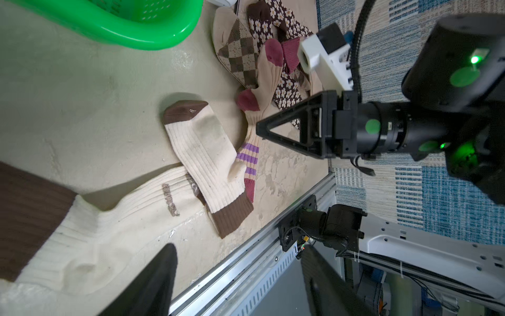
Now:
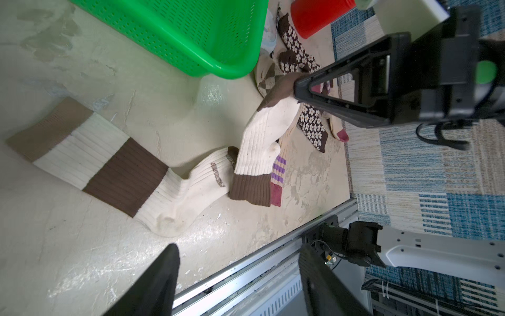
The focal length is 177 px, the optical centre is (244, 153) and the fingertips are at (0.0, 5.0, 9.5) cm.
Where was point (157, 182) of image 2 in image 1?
[57, 218]
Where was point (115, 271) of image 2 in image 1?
out of view
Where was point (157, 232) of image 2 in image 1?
[63, 290]
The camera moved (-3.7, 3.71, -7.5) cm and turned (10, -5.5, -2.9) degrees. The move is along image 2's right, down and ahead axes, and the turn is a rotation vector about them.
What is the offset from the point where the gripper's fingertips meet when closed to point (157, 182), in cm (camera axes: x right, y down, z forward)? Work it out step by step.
Same point in image 1: (57, 218)
Lens distortion: small
Corrected for the turn = (57, 218) rotated by (-10, 5.5, 2.9) degrees = (74, 238)
Disparity in x = 74 - 157 = -83 px
Pixels from centre = 74 - 244 = -170 px
Depth = (focal length * move right - pixels from centre * move ahead) / disparity = (177 * (-3.7) - (-170) * (-7.5)) / (-83) = (-654.9 - 1275) / (-83) = -1929.9 / (-83) = 23.3 cm
Right of the camera ≈ -11.6 cm
Down from the camera ≈ 3.6 cm
Offset = (right, down, depth) - fingertips = (-11.6, 3.6, 23.3) - (0.0, 5.0, 9.5) = (-11.6, -1.4, 13.8) cm
Would the fingertips close on that exact spot? no
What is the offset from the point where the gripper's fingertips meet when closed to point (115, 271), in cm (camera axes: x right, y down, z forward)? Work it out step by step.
Same point in image 1: out of view, so can't triangulate
Depth ≈ 20.5 cm
Right of the camera ≈ -15.0 cm
Down from the camera ≈ 12.8 cm
Offset = (right, down, depth) - fingertips = (-15.0, 12.8, 20.5) - (0.0, 5.0, 9.5) = (-15.0, 7.8, 11.0) cm
Would the fingertips close on that exact spot? no
